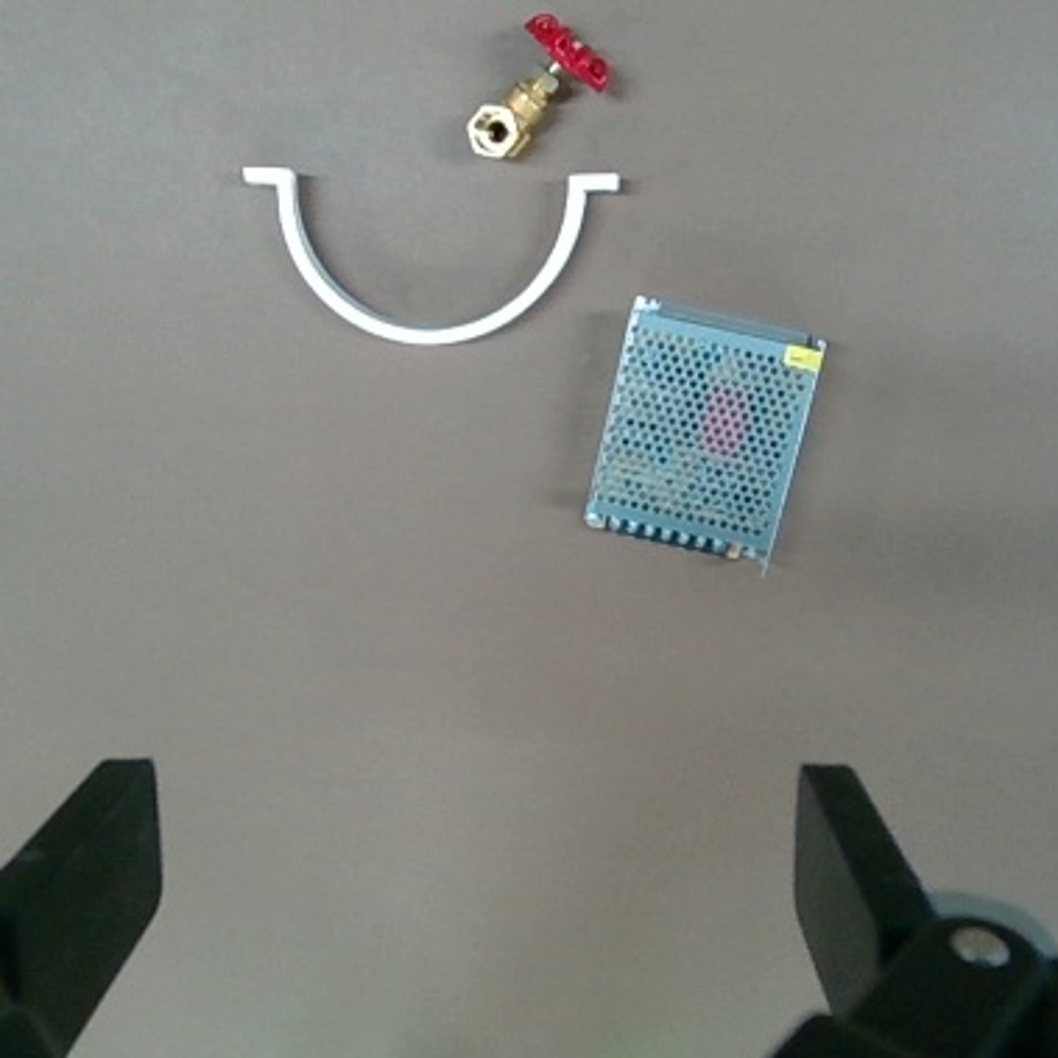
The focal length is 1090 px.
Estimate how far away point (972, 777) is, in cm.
62.7
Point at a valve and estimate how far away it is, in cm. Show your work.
Location: (501, 129)
Edges: (479, 155), (579, 39)
Size in the image = sqrt((579 - 479)^2 + (155 - 39)^2) = 153 px
True size ≈ 7.6 cm
Distance = focal length * true size / size in the image = 1090 * 7.6 / 153 = 54.1 cm
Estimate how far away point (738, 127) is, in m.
0.574
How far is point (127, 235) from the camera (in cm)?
60.1
